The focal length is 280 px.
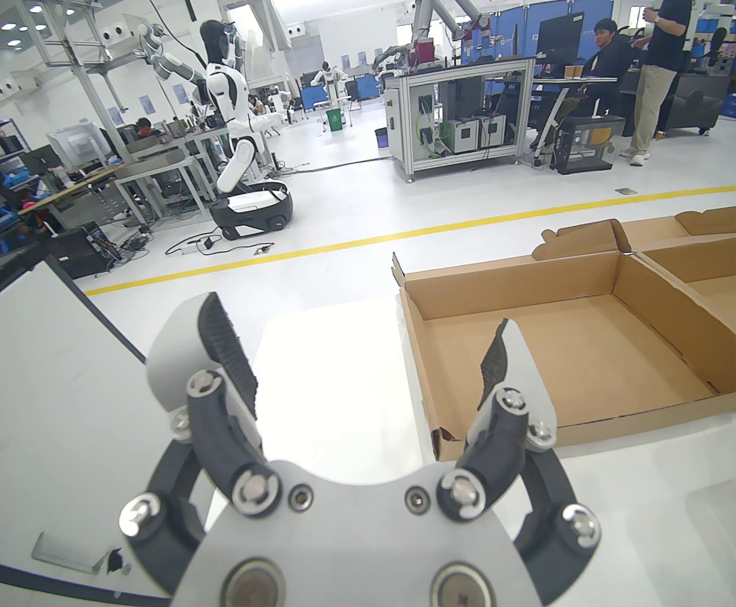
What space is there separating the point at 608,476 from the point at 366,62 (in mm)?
7606

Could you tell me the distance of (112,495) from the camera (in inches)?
14.74

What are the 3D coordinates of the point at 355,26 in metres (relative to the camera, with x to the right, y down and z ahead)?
(-0.085, -5.619, 5.168)

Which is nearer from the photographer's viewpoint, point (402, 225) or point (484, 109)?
point (402, 225)

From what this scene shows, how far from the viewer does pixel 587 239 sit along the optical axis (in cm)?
44.0

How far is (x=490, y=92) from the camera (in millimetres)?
3498

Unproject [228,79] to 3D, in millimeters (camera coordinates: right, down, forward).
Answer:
(-941, -1642, 1882)

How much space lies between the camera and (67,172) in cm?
262.5

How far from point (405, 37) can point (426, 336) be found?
726.9cm

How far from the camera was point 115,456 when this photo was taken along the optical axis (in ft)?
1.28

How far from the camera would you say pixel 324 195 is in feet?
10.11

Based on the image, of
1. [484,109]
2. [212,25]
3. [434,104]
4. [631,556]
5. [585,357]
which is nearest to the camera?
[631,556]

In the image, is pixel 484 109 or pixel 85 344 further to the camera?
pixel 484 109

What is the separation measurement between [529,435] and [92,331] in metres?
0.60

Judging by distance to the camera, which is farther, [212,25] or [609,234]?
[212,25]

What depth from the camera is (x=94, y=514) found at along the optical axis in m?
0.35

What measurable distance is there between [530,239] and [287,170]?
11.926 ft

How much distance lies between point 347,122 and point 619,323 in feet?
27.01

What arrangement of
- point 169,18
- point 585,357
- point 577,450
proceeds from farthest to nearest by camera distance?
1. point 169,18
2. point 585,357
3. point 577,450

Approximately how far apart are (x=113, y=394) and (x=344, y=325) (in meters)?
0.39

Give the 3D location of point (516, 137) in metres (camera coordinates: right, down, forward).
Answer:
(1.617, -1.753, 2.740)

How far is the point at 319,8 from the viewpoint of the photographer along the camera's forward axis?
16.366 feet

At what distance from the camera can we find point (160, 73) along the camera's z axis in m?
2.38
